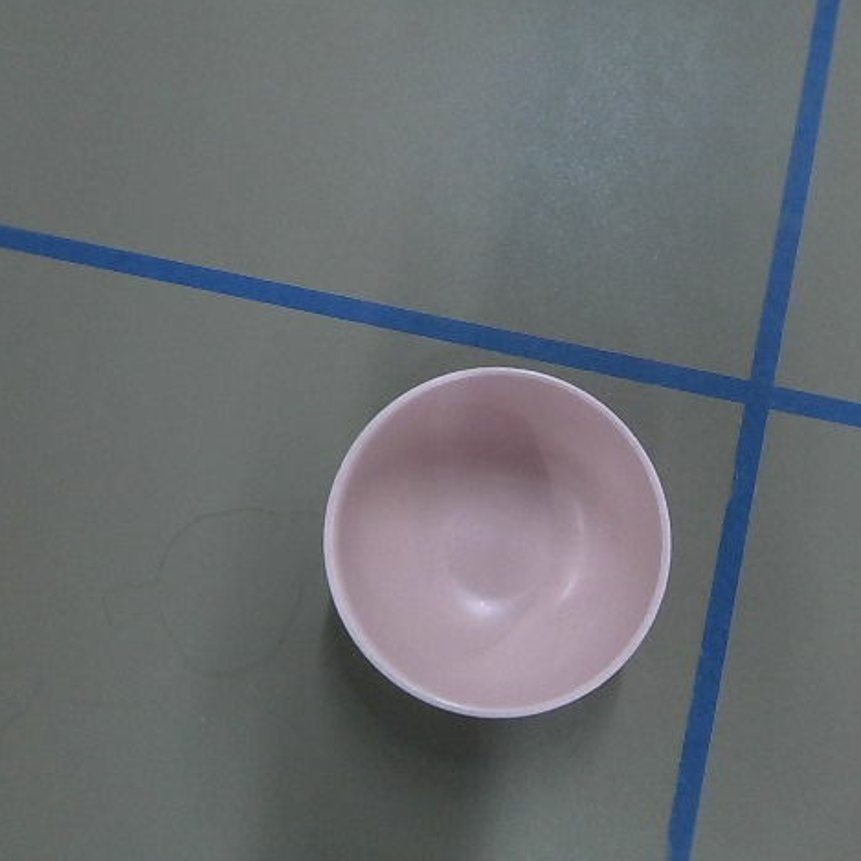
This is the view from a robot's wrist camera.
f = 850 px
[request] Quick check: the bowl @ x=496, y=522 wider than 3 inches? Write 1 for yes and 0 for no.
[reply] 1
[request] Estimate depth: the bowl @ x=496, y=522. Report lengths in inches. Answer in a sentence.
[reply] Along the camera's viewing axis, the bowl @ x=496, y=522 is 14.0 inches out.
